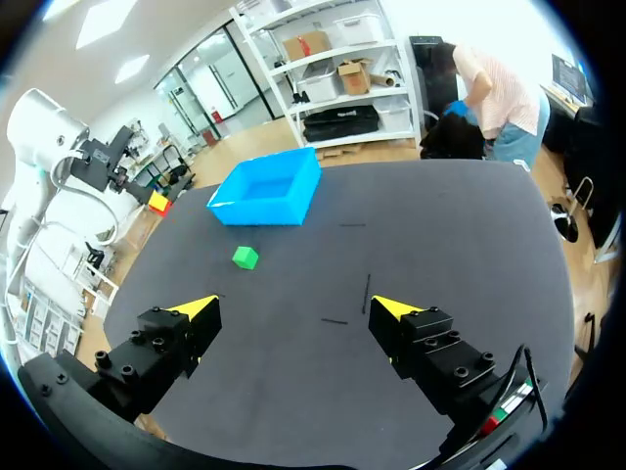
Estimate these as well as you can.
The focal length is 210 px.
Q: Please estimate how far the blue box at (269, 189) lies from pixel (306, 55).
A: 59.3 inches
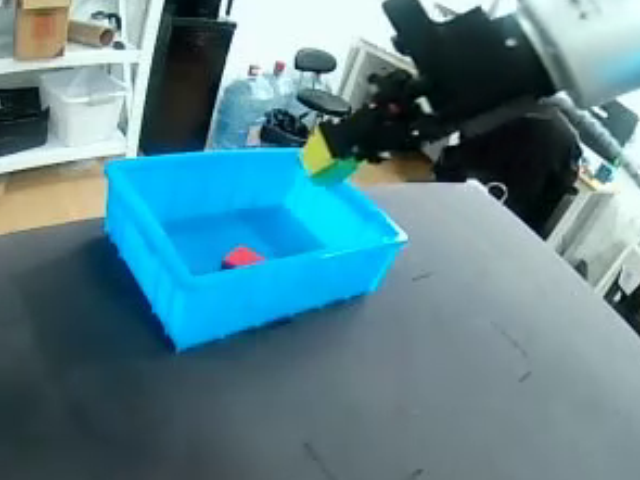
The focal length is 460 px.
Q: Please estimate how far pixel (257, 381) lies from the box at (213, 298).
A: 2.8 inches
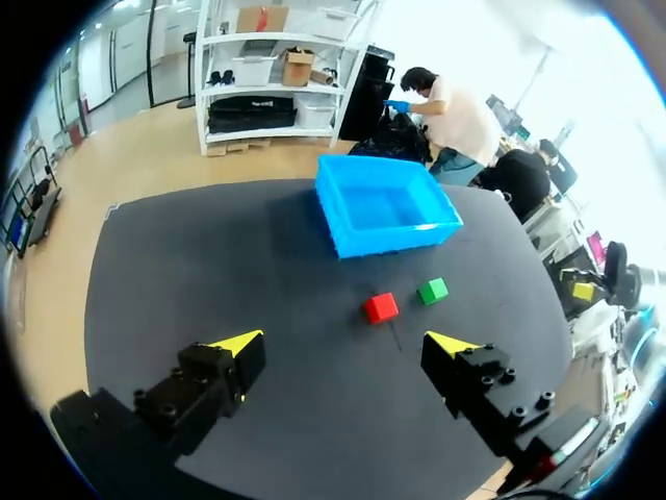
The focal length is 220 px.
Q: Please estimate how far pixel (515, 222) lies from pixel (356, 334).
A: 28.2 inches
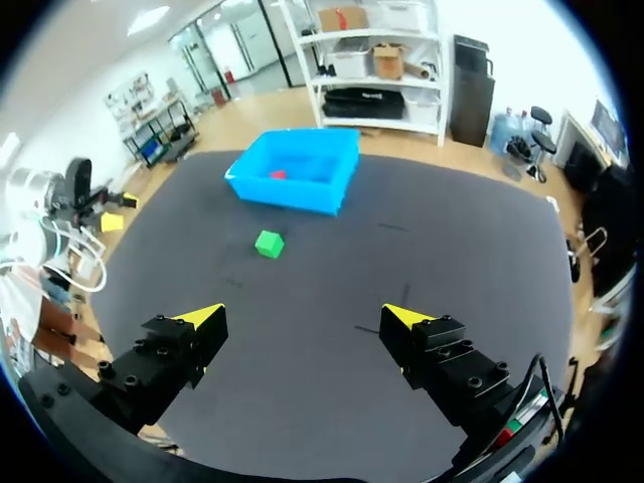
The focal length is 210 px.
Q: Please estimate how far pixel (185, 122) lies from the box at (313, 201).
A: 150.1 inches
